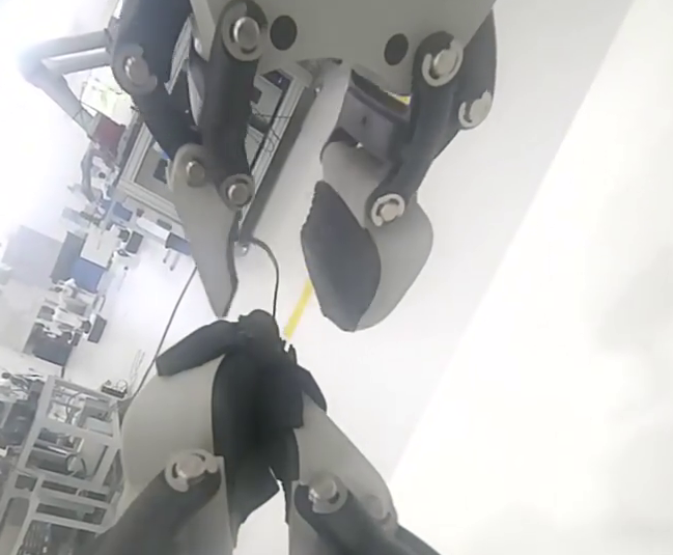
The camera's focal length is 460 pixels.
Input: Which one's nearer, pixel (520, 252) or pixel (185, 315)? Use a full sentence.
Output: Of pixel (520, 252) and pixel (185, 315), the shallower in depth is pixel (520, 252).
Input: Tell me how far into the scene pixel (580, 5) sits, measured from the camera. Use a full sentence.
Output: From where the picture was taken, pixel (580, 5) is about 164 cm away.
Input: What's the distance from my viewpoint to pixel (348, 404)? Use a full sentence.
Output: Pixel (348, 404) has a depth from the camera of 159 cm.
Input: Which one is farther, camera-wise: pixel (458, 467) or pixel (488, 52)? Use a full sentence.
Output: Of pixel (458, 467) and pixel (488, 52), the more distant from the viewpoint is pixel (458, 467).
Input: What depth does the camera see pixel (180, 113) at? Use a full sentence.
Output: Pixel (180, 113) is at a depth of 12 cm.
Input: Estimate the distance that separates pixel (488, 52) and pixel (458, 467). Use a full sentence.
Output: The estimated distance from pixel (458, 467) to pixel (488, 52) is 30 cm.
